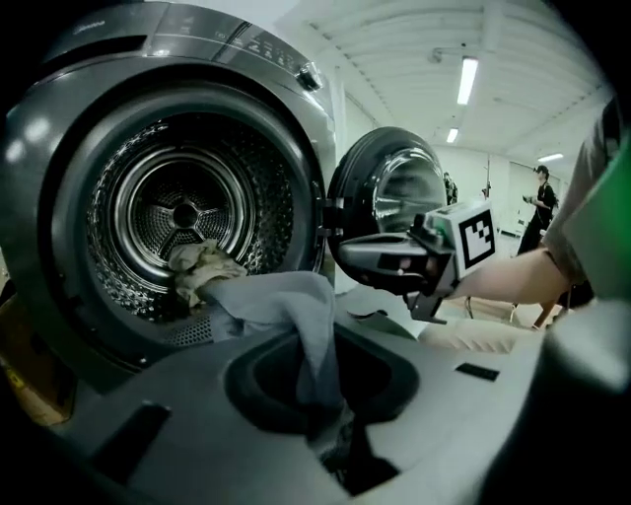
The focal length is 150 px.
what depth is the spot at pixel (445,277) at
Around 130 millimeters.

Compute the norm of the vector from the spot at pixel (258,127) to the spot at pixel (304,249).
Around 261 millimeters.

Quick one: depth of the spot at pixel (258,127)?
Around 182 millimeters.

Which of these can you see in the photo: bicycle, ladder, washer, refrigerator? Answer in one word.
Washer

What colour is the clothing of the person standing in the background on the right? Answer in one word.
Black

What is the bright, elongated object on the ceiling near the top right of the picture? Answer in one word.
Light

Is the spot at pixel (382,135) more in the foreground than the perforated steel drum at pixel (187,212)? Reply YES or NO.
YES.

